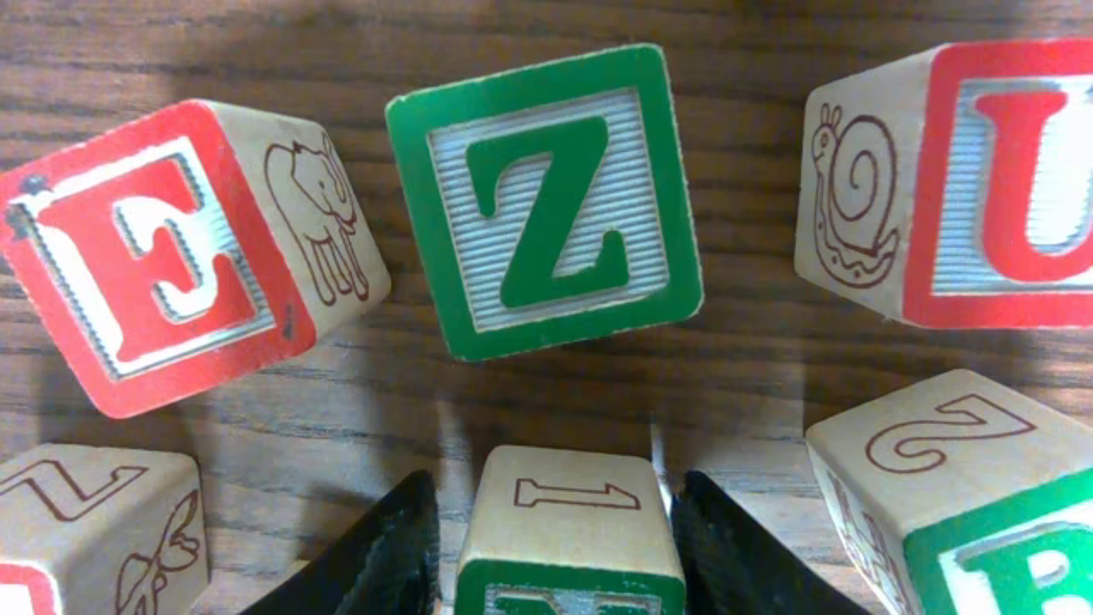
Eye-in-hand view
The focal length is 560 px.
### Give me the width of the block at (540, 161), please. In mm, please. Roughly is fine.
29 millimeters

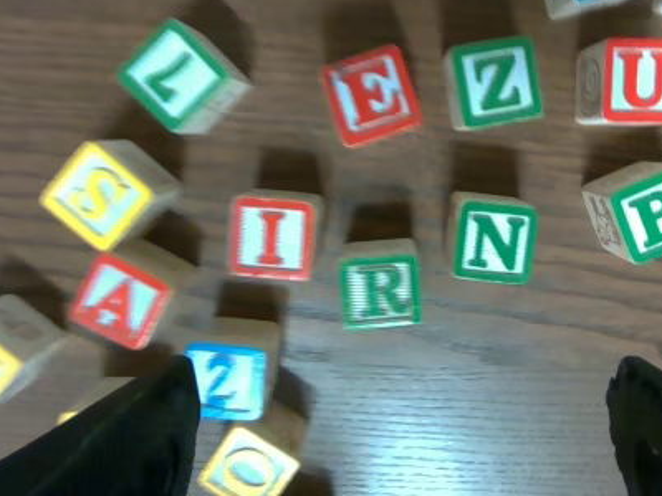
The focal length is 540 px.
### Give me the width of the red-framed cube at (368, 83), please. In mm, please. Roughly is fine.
30 millimeters

